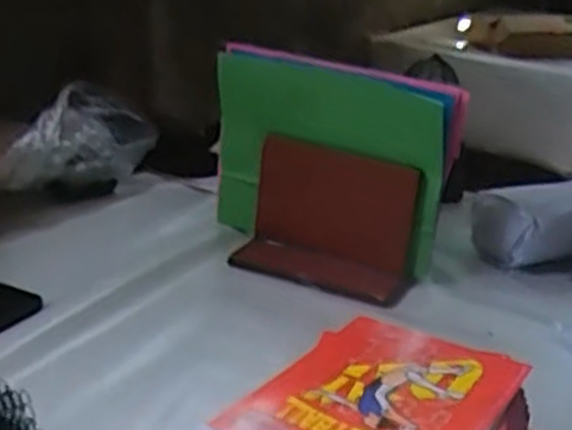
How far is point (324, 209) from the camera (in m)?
0.92
